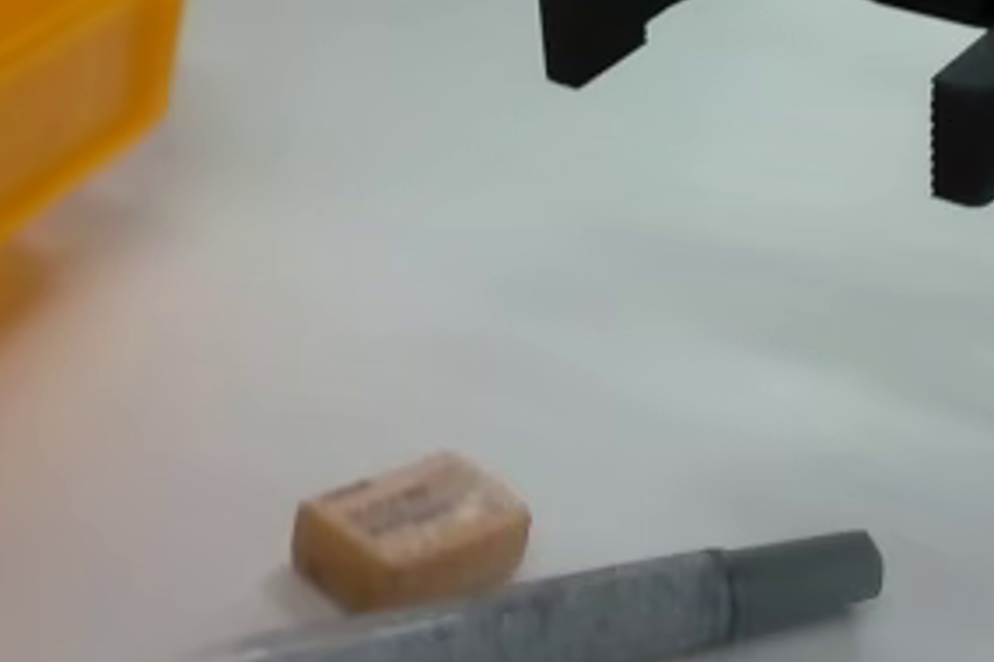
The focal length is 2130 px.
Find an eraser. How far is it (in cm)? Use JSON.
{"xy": [432, 527], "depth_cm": 33.2}
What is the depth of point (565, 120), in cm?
54.9
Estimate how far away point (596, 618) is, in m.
0.320
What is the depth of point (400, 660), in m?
0.302
